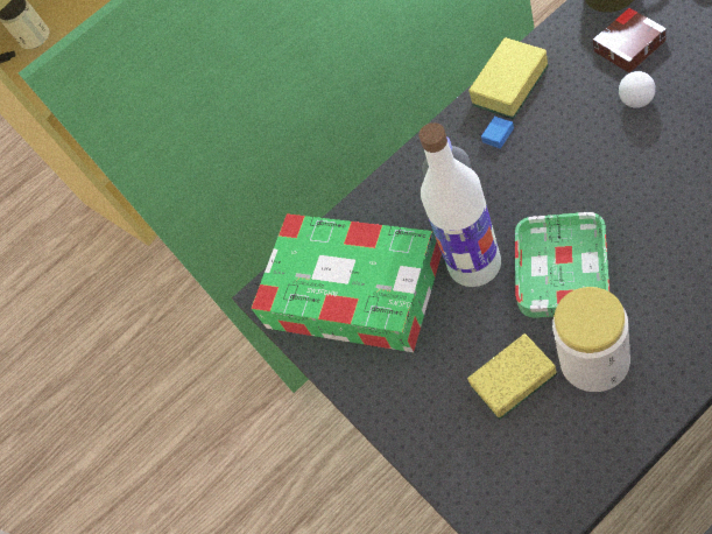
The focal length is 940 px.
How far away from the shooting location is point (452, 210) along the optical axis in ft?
3.747

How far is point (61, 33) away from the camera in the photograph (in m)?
2.298

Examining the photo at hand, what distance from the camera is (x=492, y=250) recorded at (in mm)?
1253

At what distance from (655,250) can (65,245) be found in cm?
191.5

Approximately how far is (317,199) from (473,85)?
558 millimetres

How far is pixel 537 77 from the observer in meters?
1.439

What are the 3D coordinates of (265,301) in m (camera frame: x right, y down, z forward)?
(-0.125, 0.047, 1.305)

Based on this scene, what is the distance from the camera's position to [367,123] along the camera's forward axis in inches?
73.41

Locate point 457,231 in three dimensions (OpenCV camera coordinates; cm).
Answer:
(12.8, -4.5, 117.8)

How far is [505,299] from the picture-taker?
127.9 cm

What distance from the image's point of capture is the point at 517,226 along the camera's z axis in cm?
129.8

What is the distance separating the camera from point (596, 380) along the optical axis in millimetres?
1142

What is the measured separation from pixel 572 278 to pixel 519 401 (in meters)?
0.193

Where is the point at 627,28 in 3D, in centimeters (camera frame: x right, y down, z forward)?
(41.5, -36.4, 141.7)

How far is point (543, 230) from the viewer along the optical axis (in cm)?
131.2

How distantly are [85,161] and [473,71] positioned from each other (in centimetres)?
106.0
